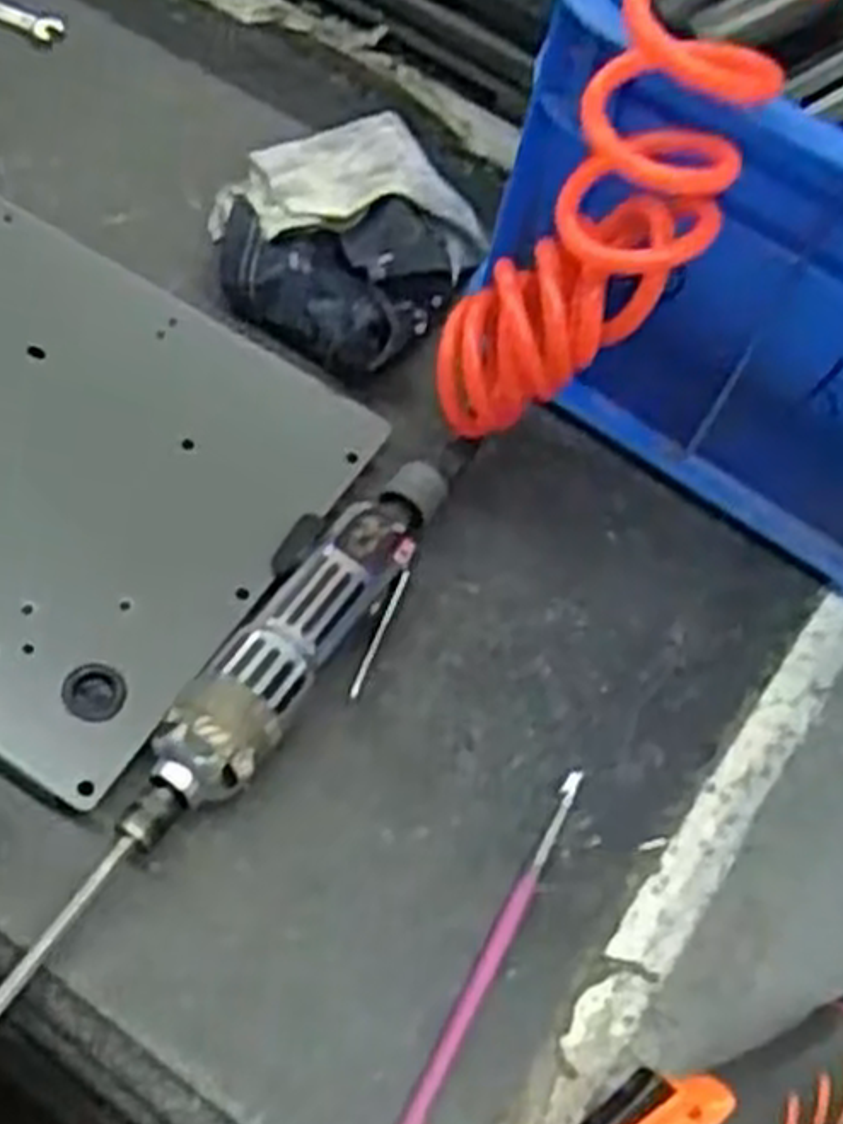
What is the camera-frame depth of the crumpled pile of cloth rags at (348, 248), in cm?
63.1
